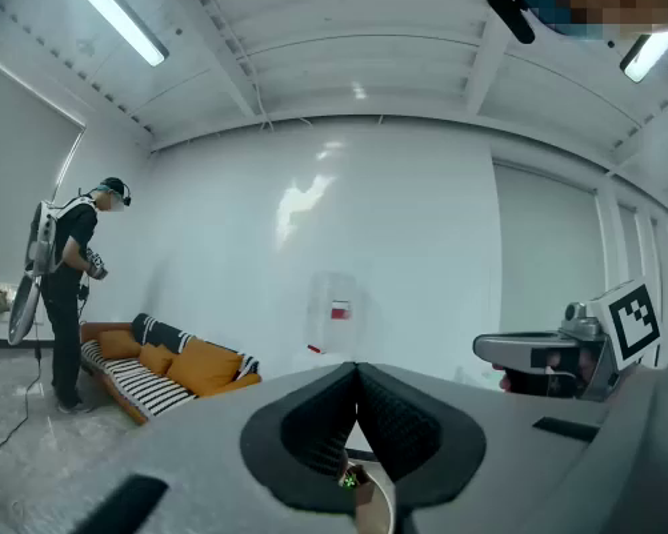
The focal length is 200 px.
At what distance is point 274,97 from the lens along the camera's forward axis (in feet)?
5.11

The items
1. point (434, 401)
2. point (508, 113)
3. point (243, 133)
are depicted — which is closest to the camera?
point (434, 401)

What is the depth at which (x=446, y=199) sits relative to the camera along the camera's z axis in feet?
4.30

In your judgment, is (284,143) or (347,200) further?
(284,143)

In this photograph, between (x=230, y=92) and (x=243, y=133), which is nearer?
(x=230, y=92)

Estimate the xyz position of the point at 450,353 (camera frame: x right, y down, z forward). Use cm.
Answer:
(75.5, 58.2, 114.3)

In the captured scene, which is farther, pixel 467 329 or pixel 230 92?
pixel 230 92

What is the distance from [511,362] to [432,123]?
202.4 centimetres

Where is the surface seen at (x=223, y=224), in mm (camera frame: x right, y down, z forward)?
(-972, -368, 1646)

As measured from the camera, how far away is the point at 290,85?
55.52 inches

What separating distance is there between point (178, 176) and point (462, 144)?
295.1cm

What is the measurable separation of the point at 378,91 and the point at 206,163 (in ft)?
6.08

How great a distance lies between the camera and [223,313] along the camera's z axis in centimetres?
150.8

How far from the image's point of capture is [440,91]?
1.21m

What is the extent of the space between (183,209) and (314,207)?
4.713 feet

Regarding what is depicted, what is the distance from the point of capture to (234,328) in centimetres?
147.1

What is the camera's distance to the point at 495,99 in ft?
3.58

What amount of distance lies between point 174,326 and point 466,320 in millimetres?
2423

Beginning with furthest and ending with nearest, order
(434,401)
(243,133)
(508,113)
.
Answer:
(243,133), (508,113), (434,401)

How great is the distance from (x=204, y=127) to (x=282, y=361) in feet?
8.05

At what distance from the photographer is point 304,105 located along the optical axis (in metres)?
1.50

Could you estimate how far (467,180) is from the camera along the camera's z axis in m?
1.30

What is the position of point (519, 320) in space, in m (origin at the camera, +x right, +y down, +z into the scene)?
(1.405, 0.422, 1.151)
